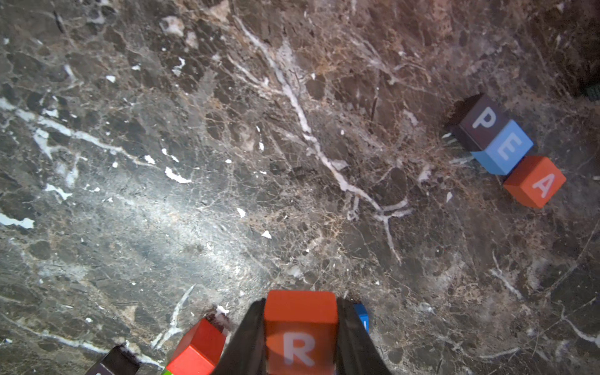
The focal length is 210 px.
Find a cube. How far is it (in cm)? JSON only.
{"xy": [478, 121], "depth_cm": 16.3}
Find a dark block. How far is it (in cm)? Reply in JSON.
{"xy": [119, 362], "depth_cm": 18.6}
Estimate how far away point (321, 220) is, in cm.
18.3
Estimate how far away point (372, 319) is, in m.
0.201
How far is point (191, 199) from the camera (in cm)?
17.4
